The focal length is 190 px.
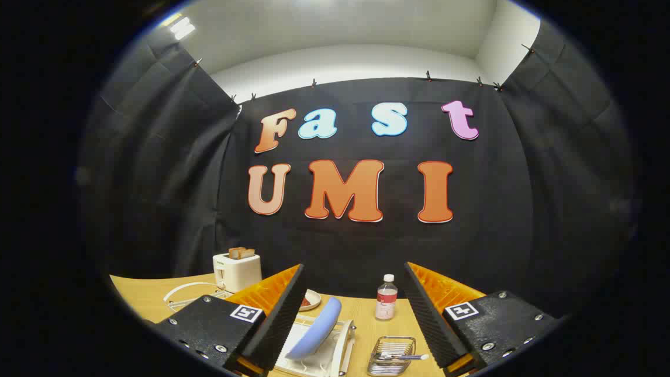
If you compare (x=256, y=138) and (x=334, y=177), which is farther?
(x=256, y=138)

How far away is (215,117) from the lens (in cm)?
104.1

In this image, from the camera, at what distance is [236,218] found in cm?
98.5

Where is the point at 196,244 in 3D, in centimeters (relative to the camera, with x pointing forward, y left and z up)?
(85.2, 81.8, -36.9)

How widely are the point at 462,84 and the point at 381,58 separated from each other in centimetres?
61.8

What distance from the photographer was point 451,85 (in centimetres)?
79.9

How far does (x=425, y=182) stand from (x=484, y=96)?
0.755m

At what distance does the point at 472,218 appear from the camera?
2.069 feet

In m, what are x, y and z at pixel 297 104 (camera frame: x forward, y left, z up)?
(1.056, 0.239, 0.588)

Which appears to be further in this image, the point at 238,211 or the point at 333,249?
the point at 238,211

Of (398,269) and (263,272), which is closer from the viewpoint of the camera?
(398,269)

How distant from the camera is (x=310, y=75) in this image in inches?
44.88

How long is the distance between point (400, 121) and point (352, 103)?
0.962 feet

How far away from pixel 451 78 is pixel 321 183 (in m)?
1.115

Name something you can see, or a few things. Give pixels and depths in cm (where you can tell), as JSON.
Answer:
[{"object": "counter", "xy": [149, 300]}, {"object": "toaster", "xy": [237, 270], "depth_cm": 55.3}, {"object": "dish rack", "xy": [341, 360]}, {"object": "wire basket", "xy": [391, 356]}, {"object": "plate", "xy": [315, 336]}, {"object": "small dish", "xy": [310, 300], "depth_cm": 58.2}]

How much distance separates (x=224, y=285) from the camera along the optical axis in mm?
512

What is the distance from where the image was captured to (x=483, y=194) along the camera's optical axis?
2.087 feet

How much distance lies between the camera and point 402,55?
100.9cm
